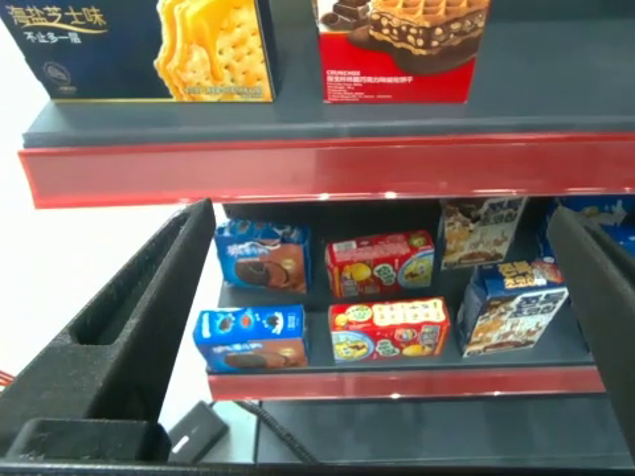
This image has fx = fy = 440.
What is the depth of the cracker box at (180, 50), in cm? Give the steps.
Physical size ≈ 15.9 cm
Edge pixels: (23, 50), (274, 50)
Size in pixels = 274 - 23 = 251 px
Depth = focal length * physical size / size in pixels = 440 * 15.9 / 251 = 27.9 cm
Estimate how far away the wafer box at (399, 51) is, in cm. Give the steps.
Physical size ≈ 9.5 cm
Edge pixels: (320, 51), (478, 51)
Size in pixels = 478 - 320 = 158 px
Depth = focal length * physical size / size in pixels = 440 * 9.5 / 158 = 26.5 cm
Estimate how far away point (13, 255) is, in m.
1.349
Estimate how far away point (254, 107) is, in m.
0.289
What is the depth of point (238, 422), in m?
0.989
